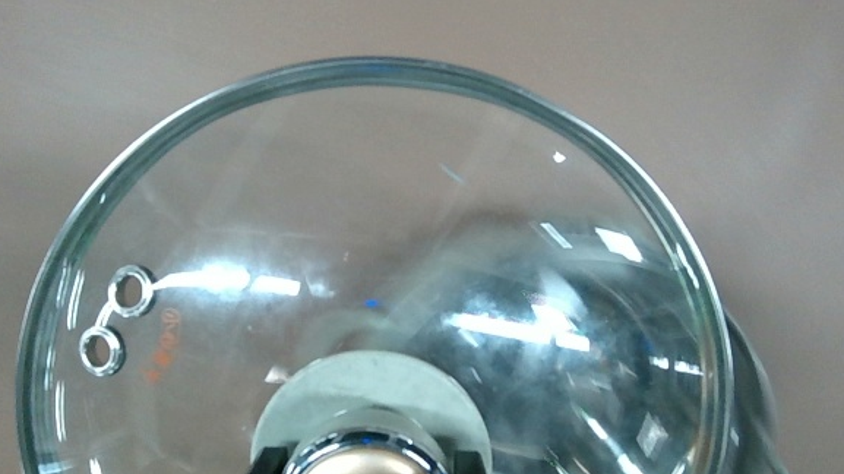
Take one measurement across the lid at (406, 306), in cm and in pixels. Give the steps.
Actual size ~ 21.6 cm
Endpoints: (34, 290), (722, 321)
Size in pixels = sqrt((722 - 34)**2 + (321 - 290)**2) = 689 px
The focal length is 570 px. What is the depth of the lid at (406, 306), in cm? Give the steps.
Distance from the camera = focal length * actual size / size in pixels = 570 * 21.6 / 689 = 17.9 cm
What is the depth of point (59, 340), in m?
0.18
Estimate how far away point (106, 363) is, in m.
0.19
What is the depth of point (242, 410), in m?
0.20
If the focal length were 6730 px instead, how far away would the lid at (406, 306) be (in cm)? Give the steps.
Distance from the camera = focal length * actual size / size in pixels = 6730 * 21.6 / 689 = 211.0 cm
